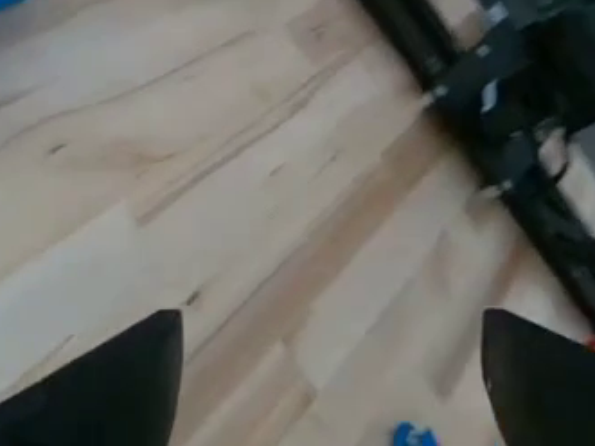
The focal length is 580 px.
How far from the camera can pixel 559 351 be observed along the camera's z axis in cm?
8.6

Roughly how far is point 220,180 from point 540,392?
321 mm

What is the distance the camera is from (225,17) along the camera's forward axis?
1.447 feet

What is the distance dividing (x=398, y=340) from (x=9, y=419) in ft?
1.30

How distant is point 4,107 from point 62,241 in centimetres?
8.3

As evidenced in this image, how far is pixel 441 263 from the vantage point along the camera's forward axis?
0.49m

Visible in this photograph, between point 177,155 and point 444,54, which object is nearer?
point 177,155

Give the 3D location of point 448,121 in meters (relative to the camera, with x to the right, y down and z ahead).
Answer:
(0.144, -0.097, 0.562)

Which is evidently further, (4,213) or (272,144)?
(272,144)

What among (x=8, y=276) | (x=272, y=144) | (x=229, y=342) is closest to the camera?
(x=8, y=276)

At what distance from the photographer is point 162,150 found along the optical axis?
37.2cm

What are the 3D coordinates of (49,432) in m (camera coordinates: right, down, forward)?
(-0.026, 0.022, 0.060)

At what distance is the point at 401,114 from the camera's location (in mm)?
527

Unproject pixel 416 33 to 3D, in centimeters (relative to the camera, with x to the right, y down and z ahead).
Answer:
(11.2, -18.0, 55.7)

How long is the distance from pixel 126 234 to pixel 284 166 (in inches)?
5.34

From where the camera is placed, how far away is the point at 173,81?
39.4 centimetres

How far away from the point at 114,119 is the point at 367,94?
23.4cm

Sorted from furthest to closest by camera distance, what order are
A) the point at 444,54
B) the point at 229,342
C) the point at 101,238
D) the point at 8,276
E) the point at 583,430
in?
the point at 444,54 > the point at 229,342 > the point at 101,238 > the point at 8,276 > the point at 583,430

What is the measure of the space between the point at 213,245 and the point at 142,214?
0.159 ft

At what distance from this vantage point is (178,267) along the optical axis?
352 mm

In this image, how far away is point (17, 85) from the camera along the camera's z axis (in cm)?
33.0

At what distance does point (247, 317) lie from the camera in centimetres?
36.9

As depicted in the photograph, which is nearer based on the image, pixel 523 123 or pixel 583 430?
pixel 583 430
